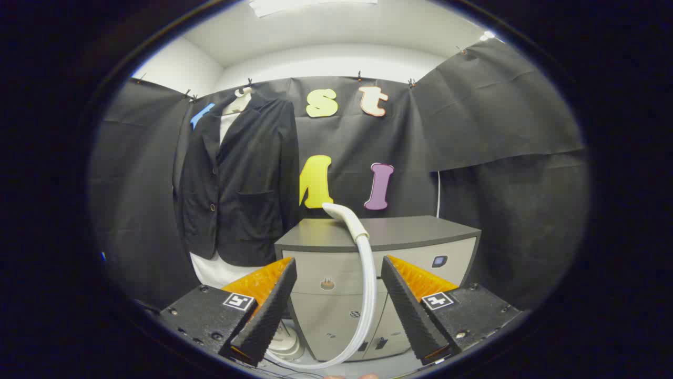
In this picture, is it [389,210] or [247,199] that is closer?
[247,199]

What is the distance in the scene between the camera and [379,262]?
0.324m

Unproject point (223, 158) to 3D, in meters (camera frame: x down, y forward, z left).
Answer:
(-0.116, 0.418, 0.361)

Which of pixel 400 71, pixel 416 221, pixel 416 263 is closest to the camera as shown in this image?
pixel 416 263

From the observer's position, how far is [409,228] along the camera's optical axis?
0.451 m

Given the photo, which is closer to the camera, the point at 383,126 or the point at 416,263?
the point at 416,263

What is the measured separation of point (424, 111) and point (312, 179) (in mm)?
869

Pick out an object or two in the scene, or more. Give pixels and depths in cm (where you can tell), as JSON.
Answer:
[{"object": "black jacket", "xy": [239, 179], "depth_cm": 42.1}, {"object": "grey cabinet", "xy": [415, 231], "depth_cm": 40.3}, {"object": "white hanger", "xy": [239, 100]}]

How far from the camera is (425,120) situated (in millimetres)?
892

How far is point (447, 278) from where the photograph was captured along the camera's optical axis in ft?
1.097

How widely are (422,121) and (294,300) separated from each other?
1.220 m

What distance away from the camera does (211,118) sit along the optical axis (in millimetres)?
406

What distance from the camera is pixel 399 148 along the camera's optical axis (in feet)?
3.287

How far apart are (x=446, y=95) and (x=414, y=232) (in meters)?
0.864

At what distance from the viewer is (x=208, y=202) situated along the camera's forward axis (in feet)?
1.302

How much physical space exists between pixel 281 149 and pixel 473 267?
3.283 ft

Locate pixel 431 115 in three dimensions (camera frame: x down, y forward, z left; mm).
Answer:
(-530, 819, -550)

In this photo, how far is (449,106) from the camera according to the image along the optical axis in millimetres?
652
